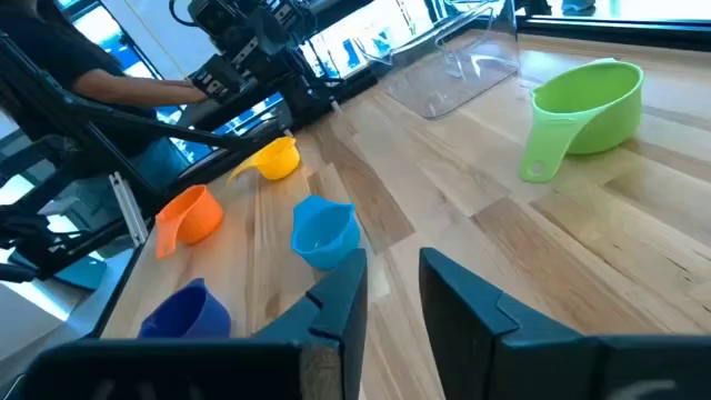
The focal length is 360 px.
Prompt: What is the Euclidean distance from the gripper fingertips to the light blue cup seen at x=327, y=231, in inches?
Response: Distance is 10in.

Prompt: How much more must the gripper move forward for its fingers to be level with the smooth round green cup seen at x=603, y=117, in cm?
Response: Approximately 18cm.

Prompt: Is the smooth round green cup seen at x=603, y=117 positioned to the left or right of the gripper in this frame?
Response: Easy: right.

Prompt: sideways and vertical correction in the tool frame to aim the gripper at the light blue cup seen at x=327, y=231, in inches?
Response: Go 2in to the left and 4in down.

